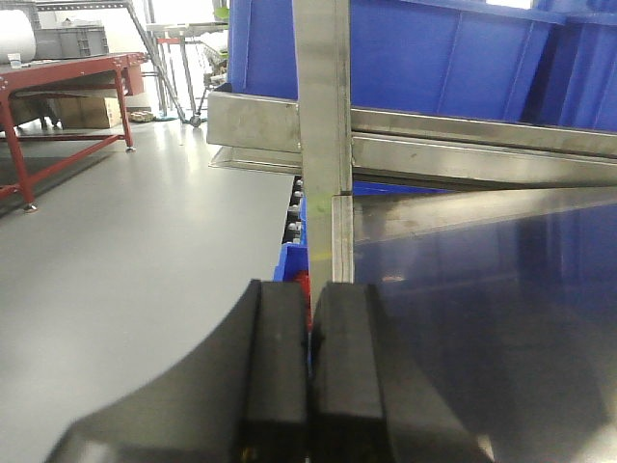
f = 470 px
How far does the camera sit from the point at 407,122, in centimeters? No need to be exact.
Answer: ~62 centimeters.
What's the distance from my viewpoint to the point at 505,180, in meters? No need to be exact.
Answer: ~0.62 meters.
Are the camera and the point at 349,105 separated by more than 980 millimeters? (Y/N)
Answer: N.
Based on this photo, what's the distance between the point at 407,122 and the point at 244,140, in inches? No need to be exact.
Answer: ~8 inches.
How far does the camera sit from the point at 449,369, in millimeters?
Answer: ~318 millimeters.
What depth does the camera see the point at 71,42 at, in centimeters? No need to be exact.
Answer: ~313 centimeters.
